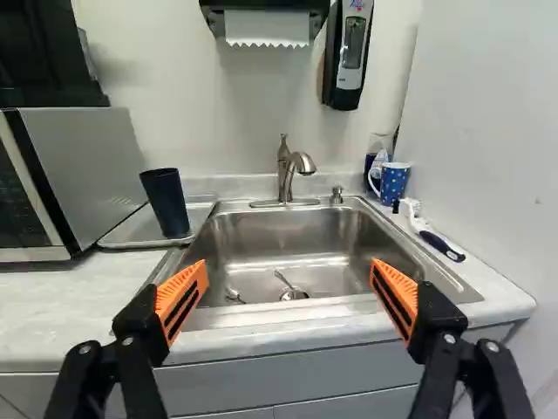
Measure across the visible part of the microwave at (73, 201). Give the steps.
Actual span ≈ 31.7 cm
Endpoints: (73, 107), (73, 257)
Span in pixels = 257 − 107 = 150 px
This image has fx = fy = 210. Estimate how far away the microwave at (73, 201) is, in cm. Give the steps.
Depth = focal length × actual span ÷ span in pixels = 210 × 31.7 ÷ 150 = 44.4 cm
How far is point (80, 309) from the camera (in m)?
0.354
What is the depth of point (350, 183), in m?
0.844
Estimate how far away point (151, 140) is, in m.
0.730
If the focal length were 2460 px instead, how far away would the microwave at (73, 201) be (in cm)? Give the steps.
Depth = focal length × actual span ÷ span in pixels = 2460 × 31.7 ÷ 150 = 519.9 cm
